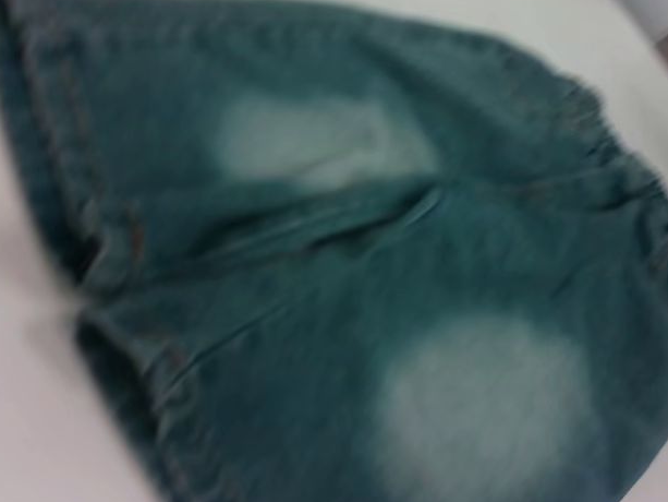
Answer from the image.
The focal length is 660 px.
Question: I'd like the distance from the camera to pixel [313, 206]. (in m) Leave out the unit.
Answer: 0.323

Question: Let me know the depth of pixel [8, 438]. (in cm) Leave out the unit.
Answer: 21.6

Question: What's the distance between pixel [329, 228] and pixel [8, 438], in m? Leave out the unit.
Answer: 0.165

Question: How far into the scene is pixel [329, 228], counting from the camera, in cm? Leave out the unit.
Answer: 32.2

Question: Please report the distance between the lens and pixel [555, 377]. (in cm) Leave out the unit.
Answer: 39.5

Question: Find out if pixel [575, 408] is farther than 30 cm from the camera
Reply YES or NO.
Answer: YES.

